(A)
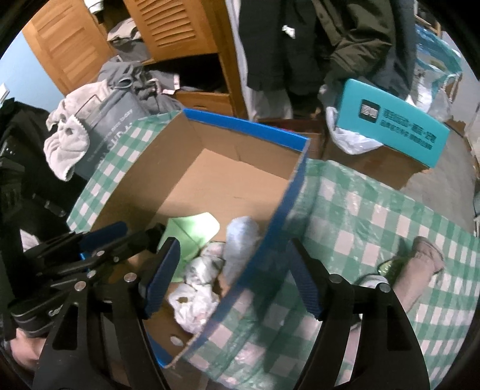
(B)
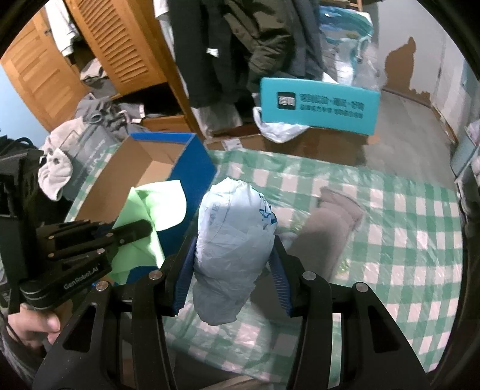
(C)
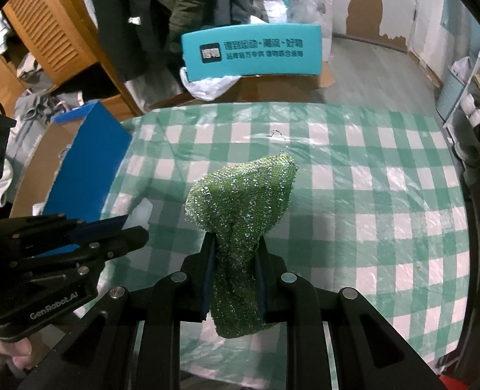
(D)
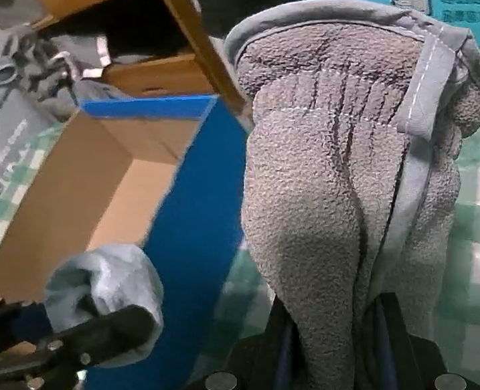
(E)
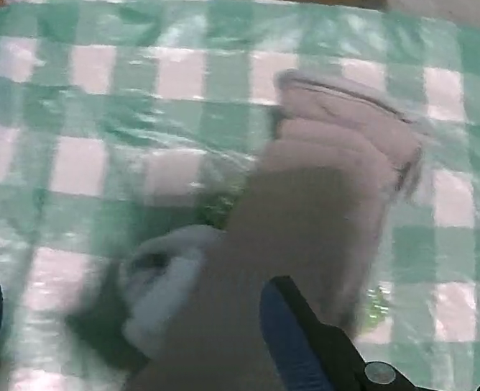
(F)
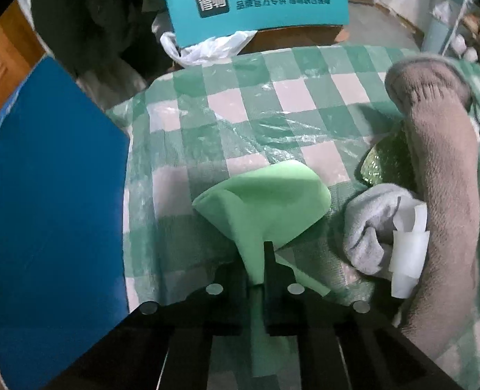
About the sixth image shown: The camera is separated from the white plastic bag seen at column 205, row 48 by 30.2cm.
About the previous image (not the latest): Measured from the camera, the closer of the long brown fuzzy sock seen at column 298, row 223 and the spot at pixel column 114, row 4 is the long brown fuzzy sock seen at column 298, row 223.
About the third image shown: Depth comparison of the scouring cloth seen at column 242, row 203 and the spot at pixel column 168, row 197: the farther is the spot at pixel column 168, row 197.
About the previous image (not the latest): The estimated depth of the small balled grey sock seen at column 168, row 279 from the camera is 18.6cm.
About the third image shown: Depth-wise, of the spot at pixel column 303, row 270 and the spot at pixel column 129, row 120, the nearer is the spot at pixel column 303, row 270.
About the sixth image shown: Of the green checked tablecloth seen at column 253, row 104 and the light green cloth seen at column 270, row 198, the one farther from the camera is the green checked tablecloth.
